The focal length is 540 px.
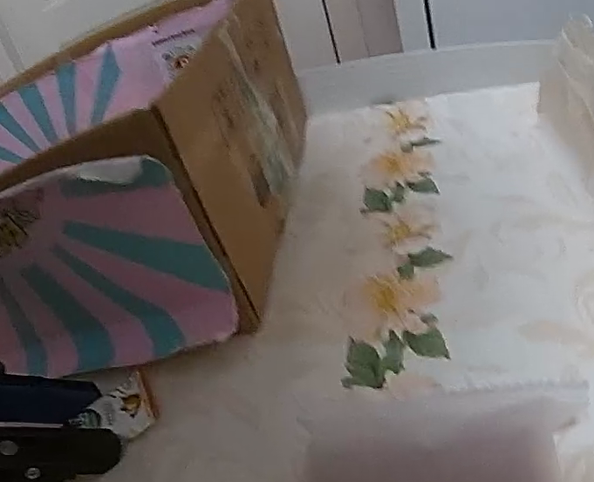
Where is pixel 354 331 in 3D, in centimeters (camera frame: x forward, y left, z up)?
(19.2, -2.1, -3.3)

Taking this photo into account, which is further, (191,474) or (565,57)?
(565,57)

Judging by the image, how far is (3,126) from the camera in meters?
0.341

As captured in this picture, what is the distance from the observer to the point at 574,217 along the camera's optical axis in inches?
8.04

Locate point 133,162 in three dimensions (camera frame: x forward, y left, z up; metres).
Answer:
(0.152, 0.048, 0.025)

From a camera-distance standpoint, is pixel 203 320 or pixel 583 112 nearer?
pixel 203 320

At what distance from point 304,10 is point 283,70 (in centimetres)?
87.6

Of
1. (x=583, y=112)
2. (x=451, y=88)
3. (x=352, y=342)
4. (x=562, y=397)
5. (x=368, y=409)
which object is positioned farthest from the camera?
(x=451, y=88)

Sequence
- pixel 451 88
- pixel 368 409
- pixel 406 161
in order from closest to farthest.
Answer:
1. pixel 368 409
2. pixel 406 161
3. pixel 451 88

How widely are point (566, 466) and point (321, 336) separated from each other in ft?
0.326

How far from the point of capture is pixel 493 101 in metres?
0.290

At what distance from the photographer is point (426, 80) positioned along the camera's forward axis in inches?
11.87

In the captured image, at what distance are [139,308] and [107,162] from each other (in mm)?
69

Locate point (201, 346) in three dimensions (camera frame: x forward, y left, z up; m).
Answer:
(0.206, 0.038, -0.039)

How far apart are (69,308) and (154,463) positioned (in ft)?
0.240

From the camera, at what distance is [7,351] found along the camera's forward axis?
230mm

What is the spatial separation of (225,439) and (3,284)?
11.3cm

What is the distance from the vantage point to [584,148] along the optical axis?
22.0cm

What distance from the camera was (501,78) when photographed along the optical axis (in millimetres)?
290

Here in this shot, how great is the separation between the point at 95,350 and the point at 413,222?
0.483 ft

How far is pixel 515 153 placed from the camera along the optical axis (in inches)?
9.99

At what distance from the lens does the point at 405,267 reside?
21.0 cm

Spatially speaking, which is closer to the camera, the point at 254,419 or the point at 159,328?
the point at 254,419
